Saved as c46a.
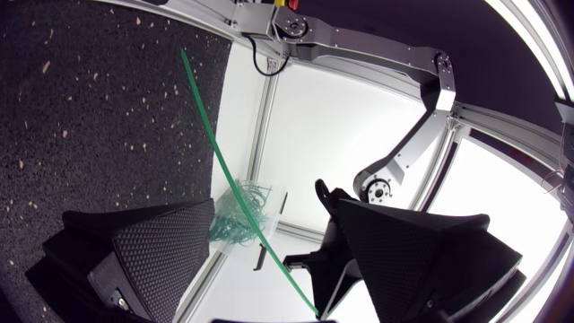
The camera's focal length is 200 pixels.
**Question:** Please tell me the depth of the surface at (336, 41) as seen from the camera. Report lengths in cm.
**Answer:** 28.3

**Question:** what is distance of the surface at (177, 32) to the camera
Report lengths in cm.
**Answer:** 20.1

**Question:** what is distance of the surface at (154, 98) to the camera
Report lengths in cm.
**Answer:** 20.9

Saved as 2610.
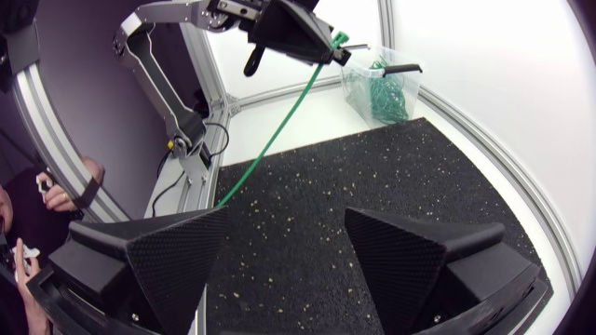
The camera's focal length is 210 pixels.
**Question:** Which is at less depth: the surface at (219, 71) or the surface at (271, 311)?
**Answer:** surface at (271, 311)

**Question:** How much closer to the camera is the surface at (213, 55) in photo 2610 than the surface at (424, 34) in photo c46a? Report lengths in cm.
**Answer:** 109.3

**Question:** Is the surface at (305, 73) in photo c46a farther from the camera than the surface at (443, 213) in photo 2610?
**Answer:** Yes.

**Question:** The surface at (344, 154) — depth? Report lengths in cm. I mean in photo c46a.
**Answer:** 76.8

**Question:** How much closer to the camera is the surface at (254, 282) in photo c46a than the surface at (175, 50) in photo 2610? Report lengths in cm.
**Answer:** 164.2

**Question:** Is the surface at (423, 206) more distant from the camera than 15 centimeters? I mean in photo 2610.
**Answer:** Yes.

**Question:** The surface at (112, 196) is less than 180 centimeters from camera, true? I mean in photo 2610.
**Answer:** Yes.

